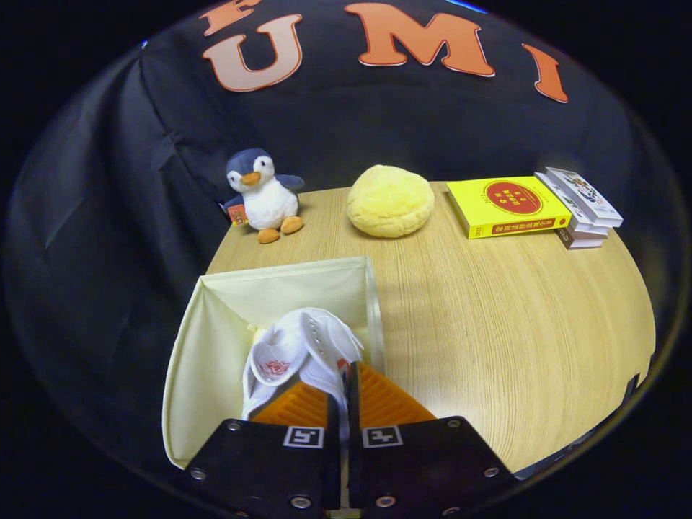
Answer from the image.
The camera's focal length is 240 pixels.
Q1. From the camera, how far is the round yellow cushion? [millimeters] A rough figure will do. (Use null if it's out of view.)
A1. The camera is 387 mm from the round yellow cushion.

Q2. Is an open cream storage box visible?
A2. yes

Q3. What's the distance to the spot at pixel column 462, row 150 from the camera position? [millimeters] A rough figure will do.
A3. About 529 mm.

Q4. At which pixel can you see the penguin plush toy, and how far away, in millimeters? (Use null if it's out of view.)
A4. column 262, row 194, 456 mm

